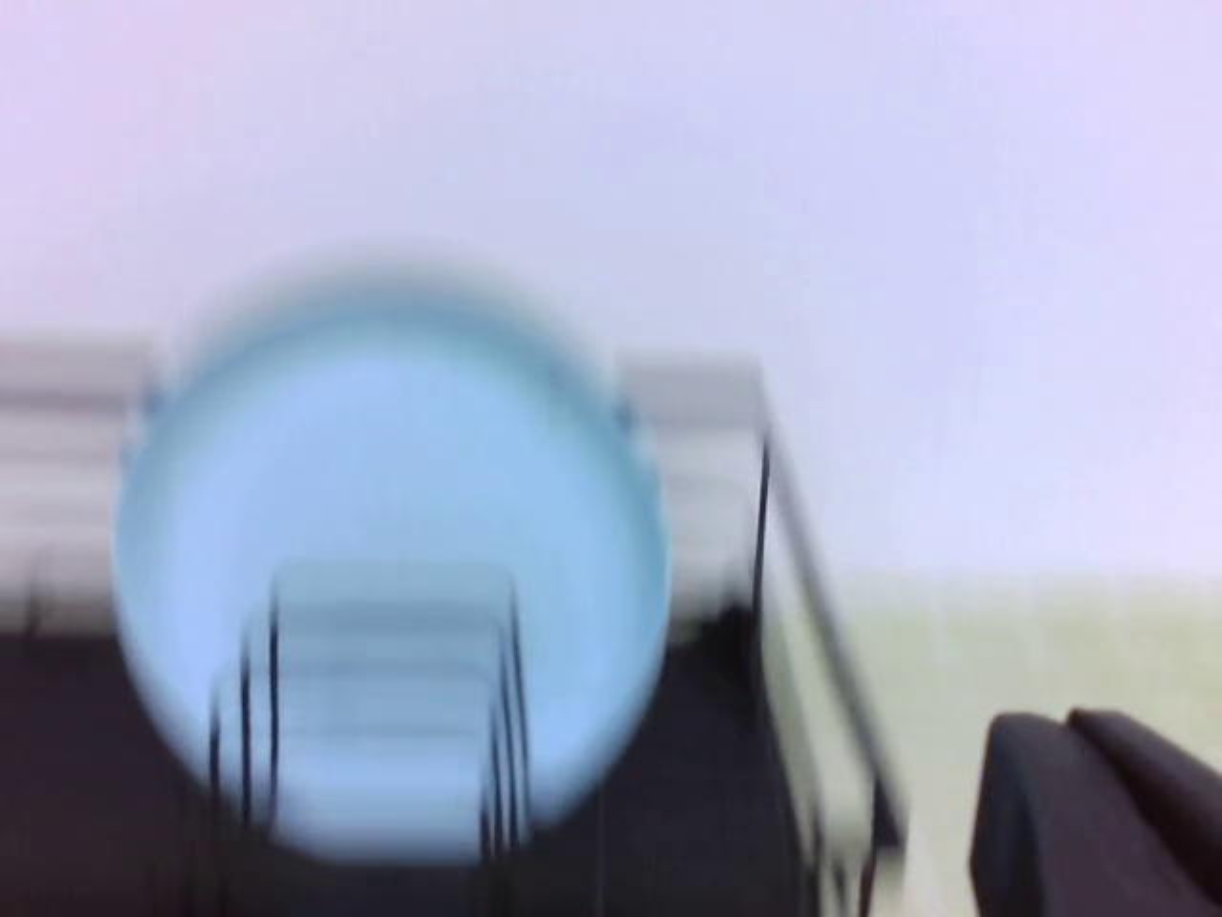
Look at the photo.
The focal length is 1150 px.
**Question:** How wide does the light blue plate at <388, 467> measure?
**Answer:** ~19 centimetres

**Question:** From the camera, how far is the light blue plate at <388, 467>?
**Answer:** ~40 centimetres

